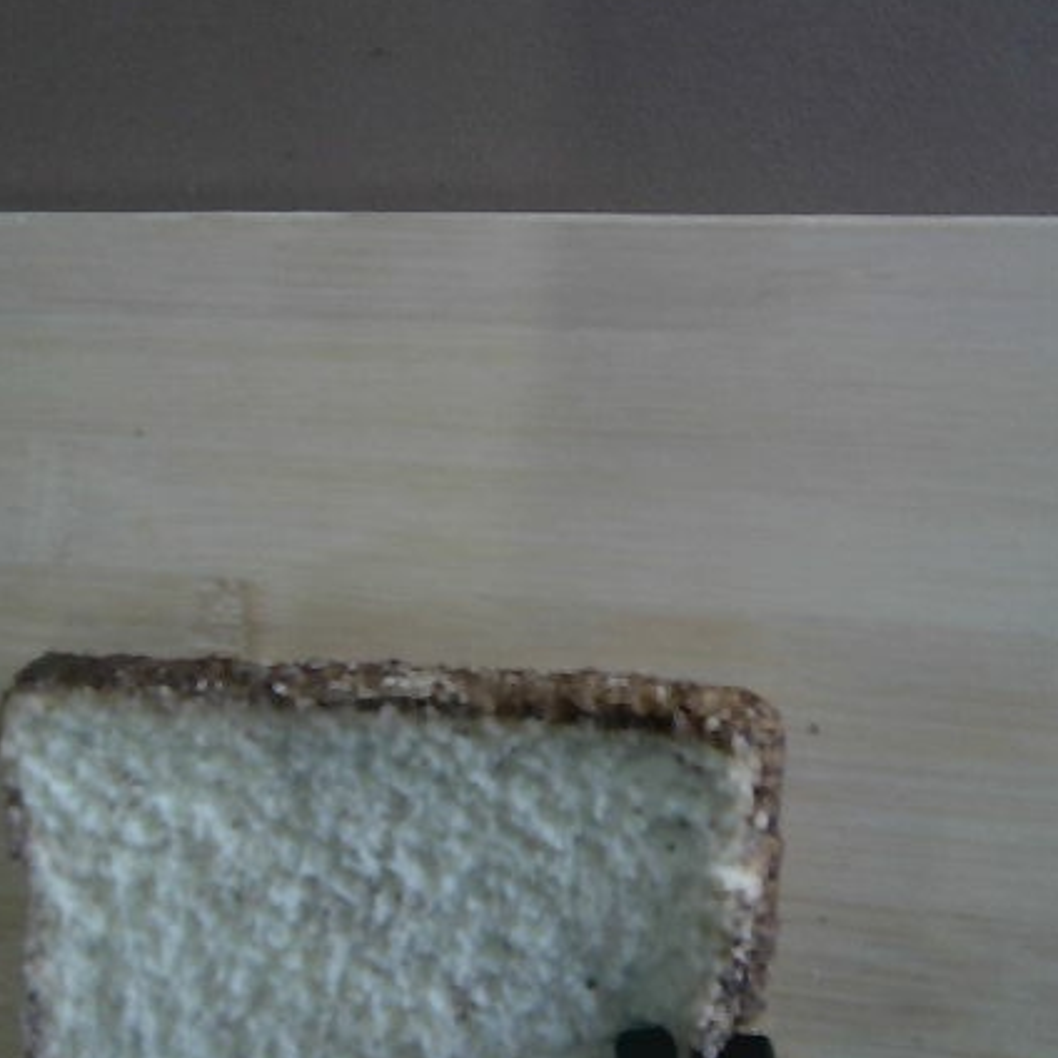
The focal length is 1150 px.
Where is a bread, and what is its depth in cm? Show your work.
Pixel: (318, 872)
Opposite edges: (28, 869), (777, 869)
Span in the image = 777 - 28 = 749 px
Actual span ≈ 10.6 cm
Depth = focal length × actual span / span in the image = 1150 × 10.6 / 749 = 16.3 cm
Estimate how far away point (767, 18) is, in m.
0.172
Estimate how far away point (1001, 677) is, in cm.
15.7
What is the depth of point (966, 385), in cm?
15.7
